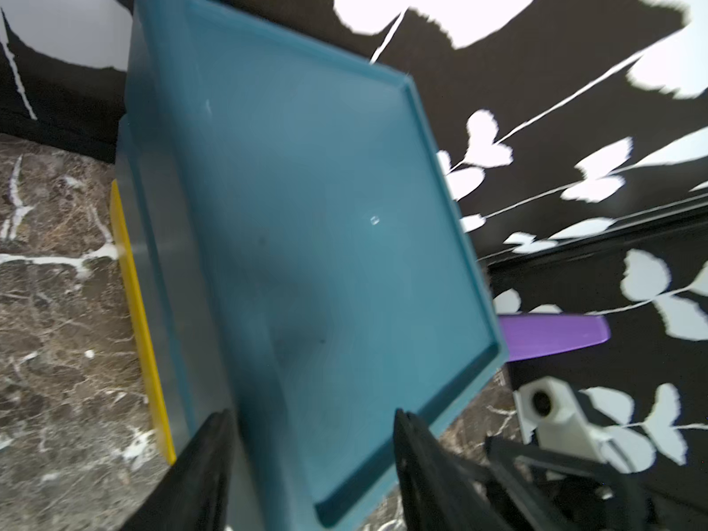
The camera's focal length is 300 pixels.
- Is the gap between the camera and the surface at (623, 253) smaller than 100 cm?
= Yes.
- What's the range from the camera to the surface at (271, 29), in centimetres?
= 14
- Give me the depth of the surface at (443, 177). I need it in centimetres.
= 22
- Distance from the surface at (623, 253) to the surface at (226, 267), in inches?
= 32
